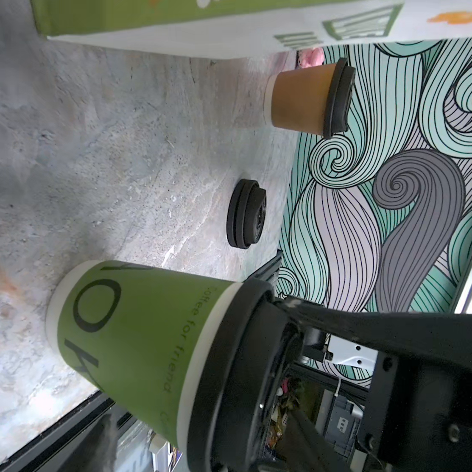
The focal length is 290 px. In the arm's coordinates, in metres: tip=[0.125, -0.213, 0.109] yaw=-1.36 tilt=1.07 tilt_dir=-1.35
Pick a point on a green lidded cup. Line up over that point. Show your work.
Green lidded cup: at (137, 335)
Going straight down, the gripper lands at: (4, 324)
Offset right in the image ~ 0.020 m
Offset up in the image ~ 0.005 m (measured parallel to the ground, though from here the point appears below the landing spot)
Image right, in the arm's axes = (cos(yaw), sin(yaw)) = (cos(-1.36), sin(-1.36)) = (0.209, -0.978)
Image up, in the arm's axes = (-sin(yaw), cos(yaw)) = (0.978, 0.209)
Move = offset right * image right + offset up * image up = 0.020 * (0.209, -0.978) + 0.005 * (0.978, 0.209) = (0.009, -0.019) m
Target = tip + move = (0.125, -0.213) + (0.009, -0.019) = (0.134, -0.232) m
Distance to move = sqrt(0.009**2 + (-0.019)**2) = 0.021 m
Lined up to begin with (within 0.02 m)? 0.021 >= 0.02, so no
